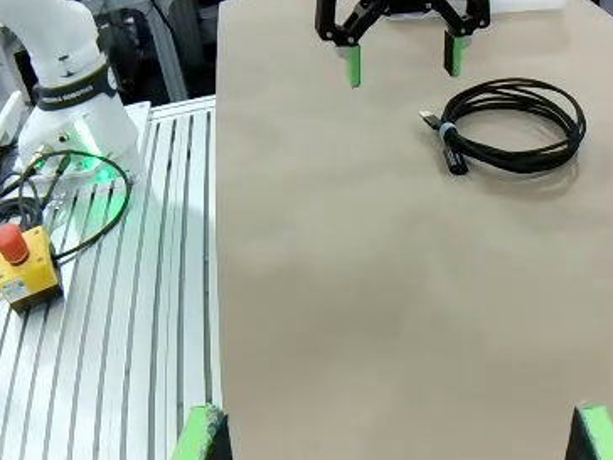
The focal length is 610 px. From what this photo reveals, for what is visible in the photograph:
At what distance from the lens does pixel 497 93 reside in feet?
2.136

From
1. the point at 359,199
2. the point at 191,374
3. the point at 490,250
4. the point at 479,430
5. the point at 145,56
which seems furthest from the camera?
the point at 145,56

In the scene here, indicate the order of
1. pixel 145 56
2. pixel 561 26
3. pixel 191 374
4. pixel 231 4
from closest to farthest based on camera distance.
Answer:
pixel 191 374, pixel 561 26, pixel 231 4, pixel 145 56

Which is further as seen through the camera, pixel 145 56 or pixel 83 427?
pixel 145 56

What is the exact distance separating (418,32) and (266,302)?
520 mm

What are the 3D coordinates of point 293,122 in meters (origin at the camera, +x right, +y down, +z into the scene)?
(-0.015, -0.120, 0.671)

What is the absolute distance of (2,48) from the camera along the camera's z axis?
200.6 centimetres

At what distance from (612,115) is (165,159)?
65.3 centimetres

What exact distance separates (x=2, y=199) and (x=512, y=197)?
2.525 feet

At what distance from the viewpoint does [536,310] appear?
0.422 metres

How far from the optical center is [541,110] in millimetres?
619

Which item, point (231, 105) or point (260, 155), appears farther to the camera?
point (231, 105)

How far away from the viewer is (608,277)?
43.5cm

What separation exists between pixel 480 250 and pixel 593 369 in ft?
0.461

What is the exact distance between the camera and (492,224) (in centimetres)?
49.8

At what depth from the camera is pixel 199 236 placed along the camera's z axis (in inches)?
30.88

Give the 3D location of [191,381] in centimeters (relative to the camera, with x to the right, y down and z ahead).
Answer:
(-12.1, 15.4, 60.8)

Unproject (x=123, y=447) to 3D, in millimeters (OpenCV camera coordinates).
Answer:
(-184, 209, 557)

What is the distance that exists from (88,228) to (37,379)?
26.1 cm

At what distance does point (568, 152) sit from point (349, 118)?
240 millimetres

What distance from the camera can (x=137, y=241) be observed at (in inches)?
31.31

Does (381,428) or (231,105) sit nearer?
(381,428)

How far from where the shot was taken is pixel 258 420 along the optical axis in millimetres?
389
